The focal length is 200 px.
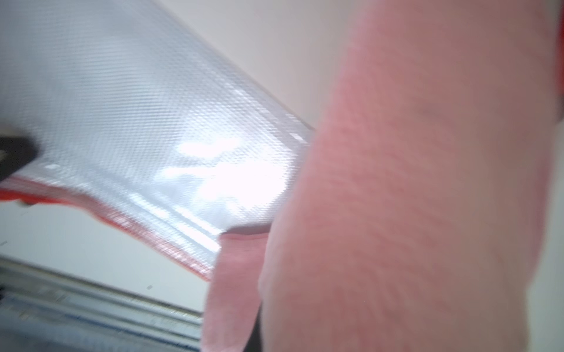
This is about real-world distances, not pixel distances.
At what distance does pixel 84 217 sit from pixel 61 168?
0.046 m

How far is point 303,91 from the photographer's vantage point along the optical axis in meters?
0.126

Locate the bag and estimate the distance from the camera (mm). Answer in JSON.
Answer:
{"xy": [152, 122], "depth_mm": 137}

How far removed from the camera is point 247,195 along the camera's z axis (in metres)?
0.154

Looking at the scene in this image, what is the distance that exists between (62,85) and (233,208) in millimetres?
138

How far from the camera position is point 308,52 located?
0.118 metres

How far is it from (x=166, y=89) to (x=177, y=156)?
0.043m

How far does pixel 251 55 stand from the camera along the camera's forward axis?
12.0 cm

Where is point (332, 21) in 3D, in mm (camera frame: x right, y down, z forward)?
(28, -81, 112)

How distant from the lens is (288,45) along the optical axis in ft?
0.385

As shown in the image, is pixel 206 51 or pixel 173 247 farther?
pixel 173 247

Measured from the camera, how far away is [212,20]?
0.114m

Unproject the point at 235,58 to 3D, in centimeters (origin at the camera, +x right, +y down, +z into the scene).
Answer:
(-2.9, -6.6, 12.1)

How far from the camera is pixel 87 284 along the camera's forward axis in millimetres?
226

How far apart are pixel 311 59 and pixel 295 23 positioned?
20 millimetres

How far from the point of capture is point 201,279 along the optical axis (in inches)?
7.88

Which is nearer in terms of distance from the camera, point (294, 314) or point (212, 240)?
point (294, 314)

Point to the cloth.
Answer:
(236, 282)

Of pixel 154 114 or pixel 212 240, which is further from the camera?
pixel 212 240
